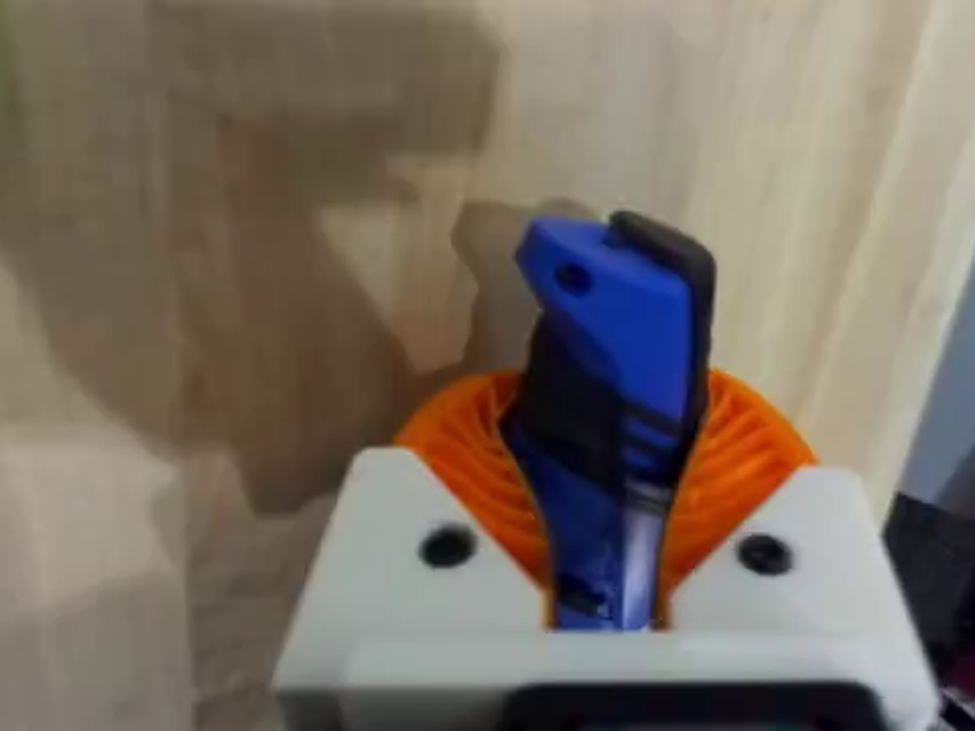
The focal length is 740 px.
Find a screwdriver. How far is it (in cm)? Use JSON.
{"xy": [606, 386], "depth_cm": 16.7}
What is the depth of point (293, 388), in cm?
17.7
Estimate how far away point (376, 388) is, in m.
0.19
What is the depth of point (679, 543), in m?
0.14
